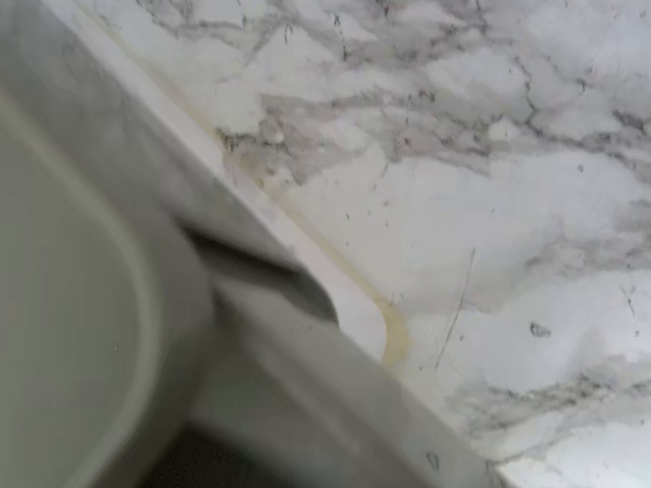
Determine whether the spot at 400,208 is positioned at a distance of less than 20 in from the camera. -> Yes.
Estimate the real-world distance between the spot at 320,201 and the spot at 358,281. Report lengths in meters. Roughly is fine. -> About 0.04 m.
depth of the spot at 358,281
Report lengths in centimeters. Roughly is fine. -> About 27 cm.
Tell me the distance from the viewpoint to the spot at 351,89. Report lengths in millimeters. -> About 282 mm.
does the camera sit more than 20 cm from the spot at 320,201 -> Yes.
